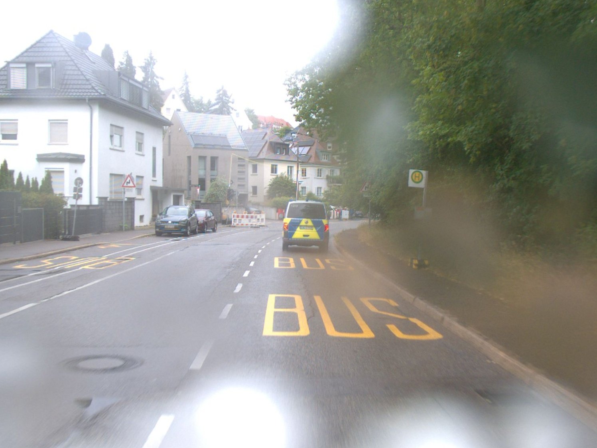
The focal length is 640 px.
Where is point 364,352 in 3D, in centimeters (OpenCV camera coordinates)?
(75, 138, 731)

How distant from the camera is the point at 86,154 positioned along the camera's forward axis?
38102 millimetres

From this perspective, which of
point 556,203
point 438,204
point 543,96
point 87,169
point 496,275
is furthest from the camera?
point 87,169

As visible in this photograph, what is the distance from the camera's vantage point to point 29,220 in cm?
2471

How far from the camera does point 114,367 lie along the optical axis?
6.42 metres

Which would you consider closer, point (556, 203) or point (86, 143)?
point (556, 203)

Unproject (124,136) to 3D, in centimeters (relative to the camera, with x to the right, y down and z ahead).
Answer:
(-1139, -549, 4213)

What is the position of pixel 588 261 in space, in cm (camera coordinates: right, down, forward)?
(401, 50, 892)

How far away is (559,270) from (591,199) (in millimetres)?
3091

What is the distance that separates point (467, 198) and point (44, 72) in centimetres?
2907

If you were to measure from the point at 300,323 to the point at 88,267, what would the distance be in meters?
9.58

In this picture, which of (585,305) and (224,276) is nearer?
(585,305)

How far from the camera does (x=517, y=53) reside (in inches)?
489

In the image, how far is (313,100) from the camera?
38536 millimetres

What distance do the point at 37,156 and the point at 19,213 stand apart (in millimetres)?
16214

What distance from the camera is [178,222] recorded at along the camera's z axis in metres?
35.3

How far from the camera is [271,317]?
9.55m

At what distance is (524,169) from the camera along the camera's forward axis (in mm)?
14059

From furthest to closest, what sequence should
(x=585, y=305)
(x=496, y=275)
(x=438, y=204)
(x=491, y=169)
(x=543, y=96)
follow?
(x=438, y=204), (x=491, y=169), (x=543, y=96), (x=496, y=275), (x=585, y=305)

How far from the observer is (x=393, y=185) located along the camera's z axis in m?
26.1

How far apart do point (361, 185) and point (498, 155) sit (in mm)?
18800

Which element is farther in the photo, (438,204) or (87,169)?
(87,169)

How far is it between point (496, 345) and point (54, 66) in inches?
1438
